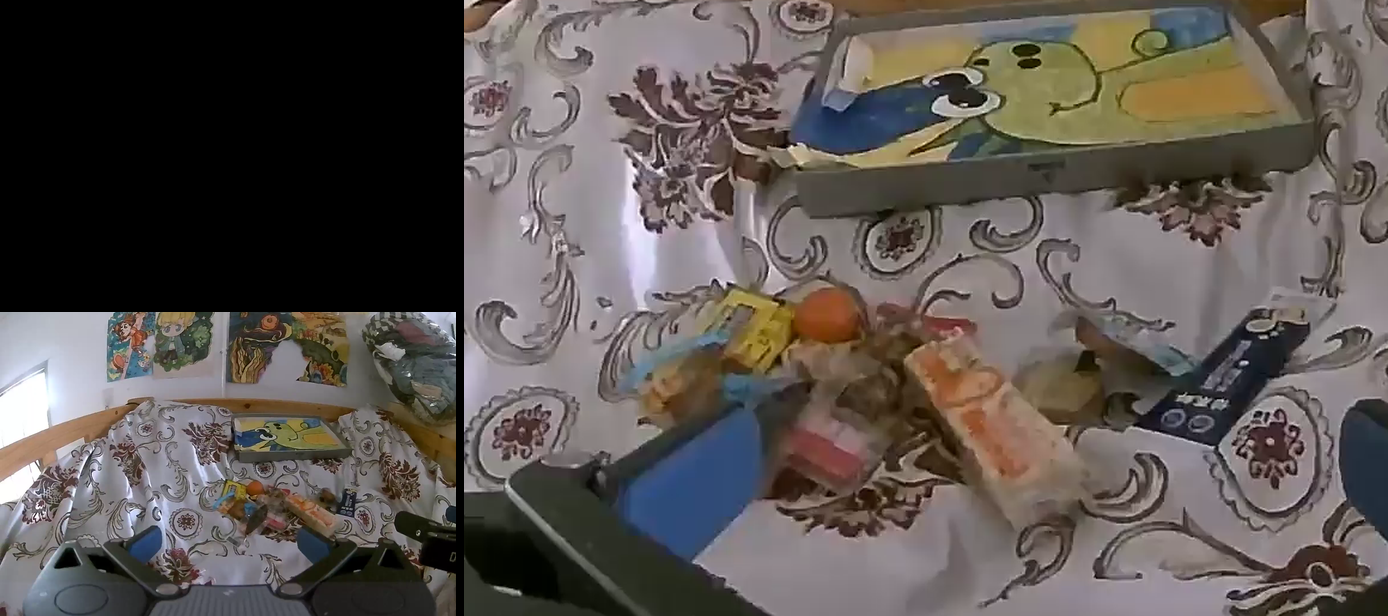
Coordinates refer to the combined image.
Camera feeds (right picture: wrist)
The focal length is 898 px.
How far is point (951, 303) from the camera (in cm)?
50.8
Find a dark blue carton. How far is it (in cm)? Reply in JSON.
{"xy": [1222, 368], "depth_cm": 43.9}
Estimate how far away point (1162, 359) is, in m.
0.44
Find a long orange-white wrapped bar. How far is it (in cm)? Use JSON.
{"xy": [996, 411], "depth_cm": 37.5}
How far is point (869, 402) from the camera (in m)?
0.42
